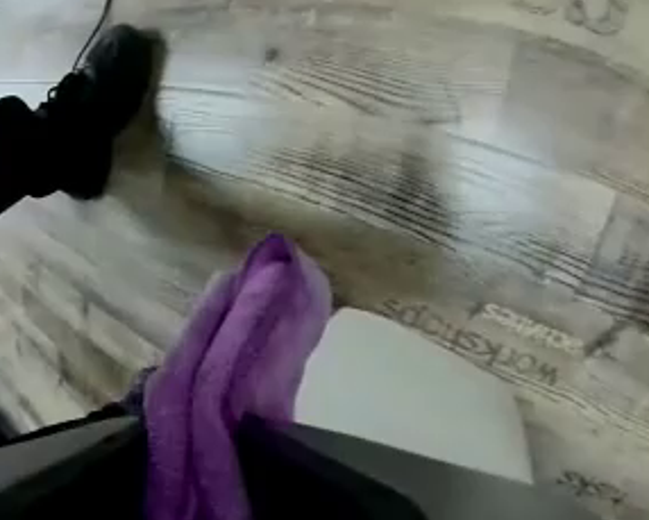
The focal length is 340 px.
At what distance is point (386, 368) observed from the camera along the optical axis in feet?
1.17

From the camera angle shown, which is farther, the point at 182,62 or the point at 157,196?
the point at 157,196

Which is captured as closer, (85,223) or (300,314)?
(300,314)

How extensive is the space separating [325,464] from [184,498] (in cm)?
3.9

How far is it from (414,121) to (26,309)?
917mm

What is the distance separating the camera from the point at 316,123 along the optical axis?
0.34 m

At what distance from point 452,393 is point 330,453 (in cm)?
32.1

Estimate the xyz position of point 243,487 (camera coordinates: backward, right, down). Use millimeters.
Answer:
(-83, -18, 62)

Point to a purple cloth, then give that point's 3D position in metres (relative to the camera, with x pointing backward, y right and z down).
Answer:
[248, 348], at (-0.108, -0.023, 0.029)

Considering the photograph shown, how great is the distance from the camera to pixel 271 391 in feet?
0.35

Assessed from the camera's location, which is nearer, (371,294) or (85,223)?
(371,294)

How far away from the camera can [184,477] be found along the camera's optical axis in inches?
3.08

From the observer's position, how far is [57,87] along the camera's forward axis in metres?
0.32

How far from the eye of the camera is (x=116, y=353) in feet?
1.75

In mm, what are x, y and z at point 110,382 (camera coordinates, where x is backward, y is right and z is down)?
(-566, -406, 253)

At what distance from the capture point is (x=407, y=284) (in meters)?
0.35

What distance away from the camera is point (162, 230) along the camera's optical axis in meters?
0.43

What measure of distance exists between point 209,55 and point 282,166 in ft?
0.54
